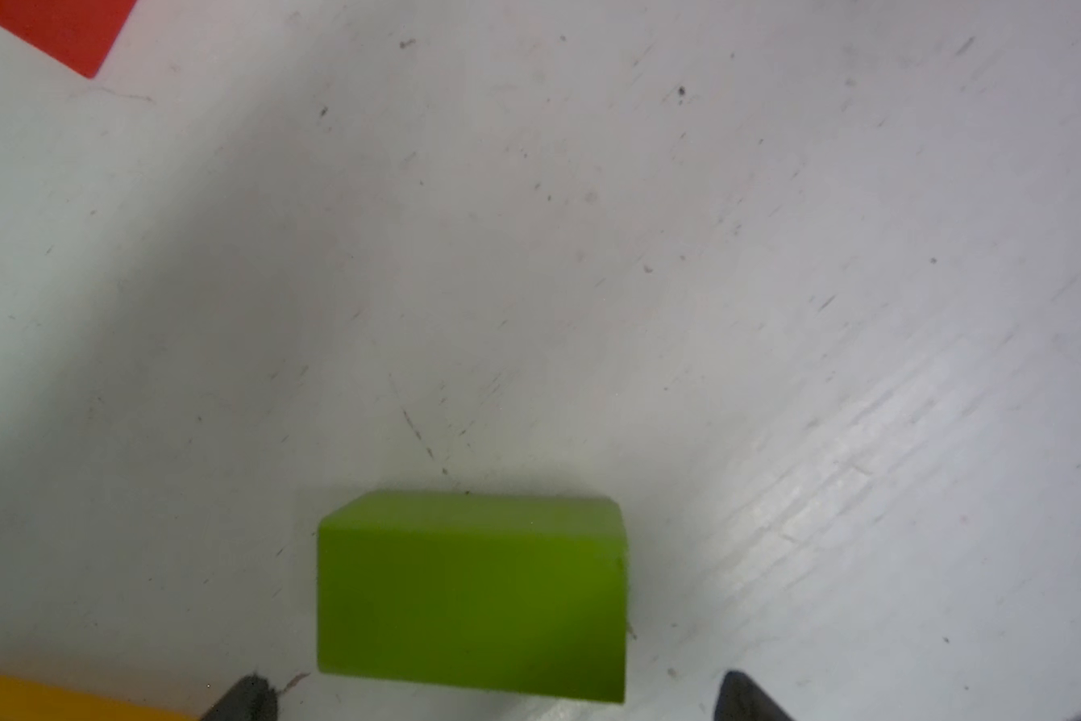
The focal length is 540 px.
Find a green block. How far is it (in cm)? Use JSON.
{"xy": [473, 590], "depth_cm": 10.3}
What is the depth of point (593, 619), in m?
0.099
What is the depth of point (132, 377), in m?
0.144
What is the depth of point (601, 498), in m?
0.127
